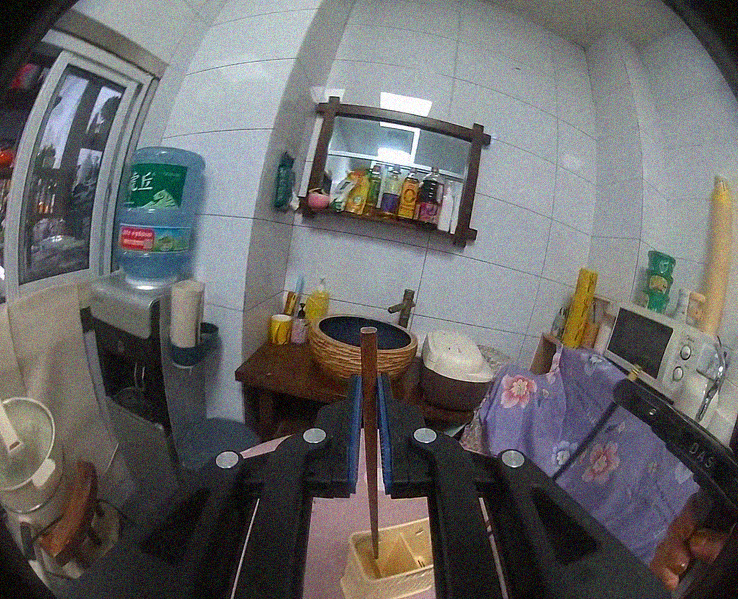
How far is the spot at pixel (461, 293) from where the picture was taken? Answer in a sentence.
It's about 1.223 m away.
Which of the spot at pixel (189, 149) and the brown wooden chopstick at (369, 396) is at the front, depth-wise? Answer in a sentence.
It looks like the brown wooden chopstick at (369, 396) is nearer.
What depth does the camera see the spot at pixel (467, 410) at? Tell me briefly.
Close to 0.840 m.
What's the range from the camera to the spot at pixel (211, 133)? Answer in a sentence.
I'd say 0.709 m.
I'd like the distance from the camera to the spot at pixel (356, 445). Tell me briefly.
About 0.078 m.
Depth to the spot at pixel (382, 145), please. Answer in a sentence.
The spot at pixel (382, 145) sits about 1.088 m away.
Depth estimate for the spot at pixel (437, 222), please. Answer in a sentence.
It's 1.066 m away.
